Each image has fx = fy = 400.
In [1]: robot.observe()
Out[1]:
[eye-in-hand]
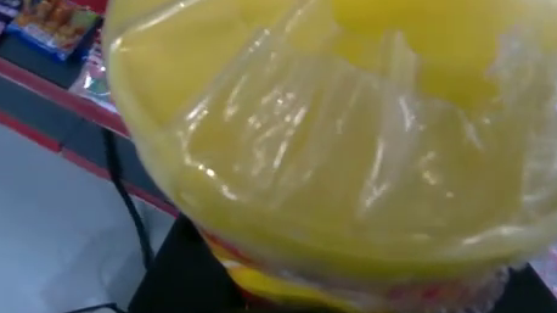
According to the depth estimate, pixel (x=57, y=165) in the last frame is 4.0 feet from the camera.
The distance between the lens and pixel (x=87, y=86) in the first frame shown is 2.6 feet.
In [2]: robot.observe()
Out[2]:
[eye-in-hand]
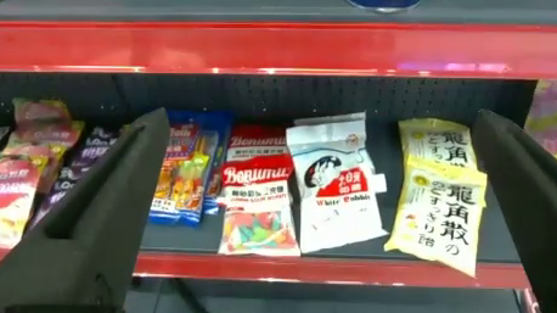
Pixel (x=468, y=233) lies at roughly 2.0 feet from the camera.
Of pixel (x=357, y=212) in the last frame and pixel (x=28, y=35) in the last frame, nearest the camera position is pixel (x=28, y=35) in the last frame.
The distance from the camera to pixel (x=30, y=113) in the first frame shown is 4.0 feet.
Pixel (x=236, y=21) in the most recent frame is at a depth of 1.0 feet.
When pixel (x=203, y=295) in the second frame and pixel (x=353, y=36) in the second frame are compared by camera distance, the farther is pixel (x=203, y=295) in the second frame.
